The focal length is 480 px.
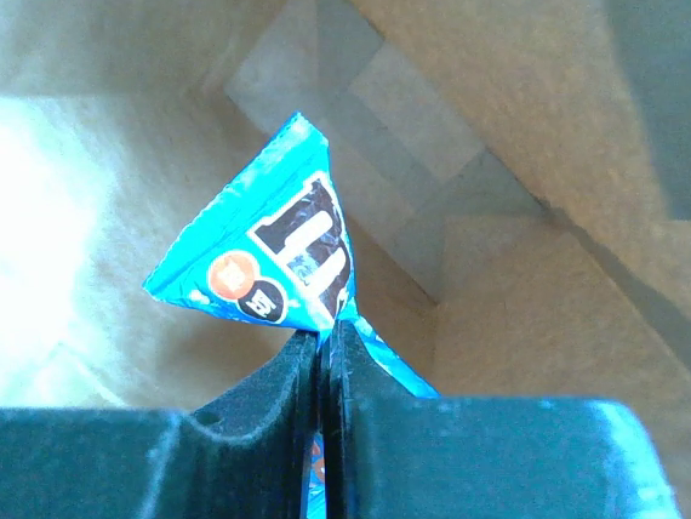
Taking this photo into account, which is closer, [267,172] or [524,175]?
[267,172]

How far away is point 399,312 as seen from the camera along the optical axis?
1.269ft

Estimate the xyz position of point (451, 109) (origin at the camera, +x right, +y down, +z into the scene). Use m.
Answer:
(0.078, -0.110, 0.354)

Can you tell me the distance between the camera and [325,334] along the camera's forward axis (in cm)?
12.6

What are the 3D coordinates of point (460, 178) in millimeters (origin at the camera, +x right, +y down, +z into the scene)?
(88, -62, 369)

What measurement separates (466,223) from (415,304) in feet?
0.26

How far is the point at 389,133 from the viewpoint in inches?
15.02

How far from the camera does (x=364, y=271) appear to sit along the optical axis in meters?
0.39

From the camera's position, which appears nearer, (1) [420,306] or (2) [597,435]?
(2) [597,435]

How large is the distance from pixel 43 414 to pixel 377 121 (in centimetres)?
37.3

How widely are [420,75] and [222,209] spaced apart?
0.27 m

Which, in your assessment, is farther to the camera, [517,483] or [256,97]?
[256,97]

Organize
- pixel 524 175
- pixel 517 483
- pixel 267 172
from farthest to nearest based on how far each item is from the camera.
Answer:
pixel 524 175, pixel 267 172, pixel 517 483

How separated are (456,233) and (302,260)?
0.28 meters

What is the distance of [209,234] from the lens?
12.4 cm

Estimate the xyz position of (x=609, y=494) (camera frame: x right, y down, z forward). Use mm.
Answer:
(17, 15, 30)

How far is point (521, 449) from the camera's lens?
0.03 metres

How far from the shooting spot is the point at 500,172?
0.35m

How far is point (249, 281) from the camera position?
12.3 cm

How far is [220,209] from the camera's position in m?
0.12

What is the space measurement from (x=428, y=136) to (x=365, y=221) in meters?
0.09

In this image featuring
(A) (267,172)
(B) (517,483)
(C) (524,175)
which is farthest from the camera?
(C) (524,175)

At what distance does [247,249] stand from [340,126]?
294 millimetres
